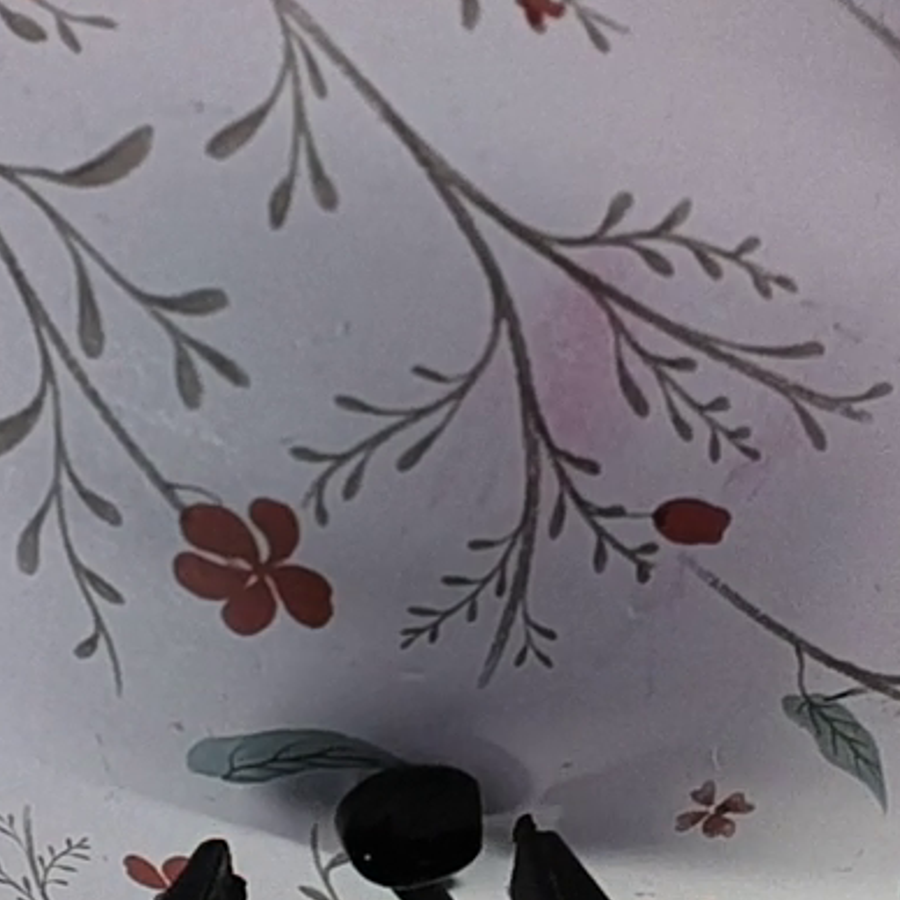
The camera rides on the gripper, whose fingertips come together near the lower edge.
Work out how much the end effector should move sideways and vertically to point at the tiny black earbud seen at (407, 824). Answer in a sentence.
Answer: Move 0.004 m to the right and 0.008 m up to align with the tiny black earbud seen at (407, 824).
